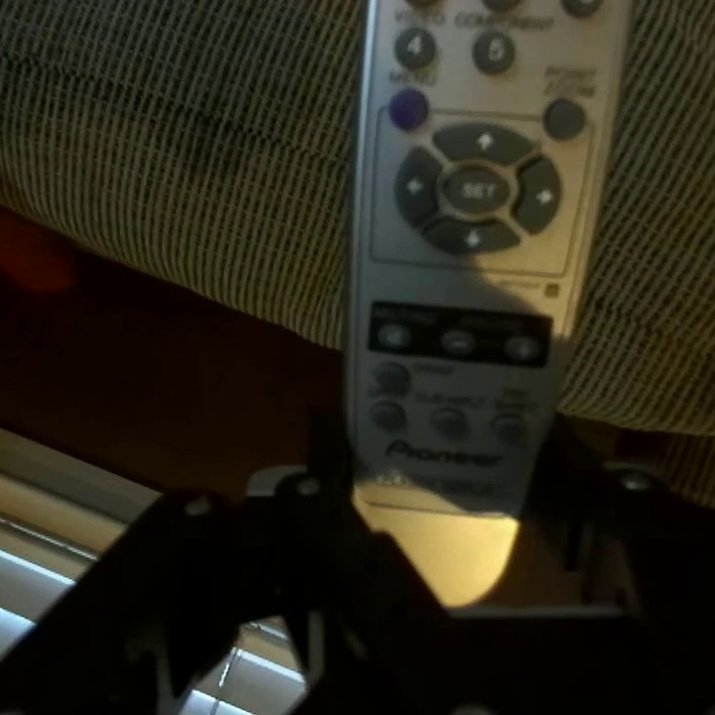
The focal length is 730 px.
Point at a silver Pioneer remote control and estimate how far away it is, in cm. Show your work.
Position in the image: (493, 72)
Endpoints: (353, 239), (587, 261)
Size in pixels = sqrt((587 - 353)^2 + (261 - 239)^2) = 235 px
Physical size ≈ 4.1 cm
Distance from the camera = focal length * physical size / size in pixels = 730 * 4.1 / 235 = 12.7 cm
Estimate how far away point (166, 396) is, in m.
0.636
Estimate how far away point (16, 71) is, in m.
0.346
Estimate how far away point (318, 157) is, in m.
0.341
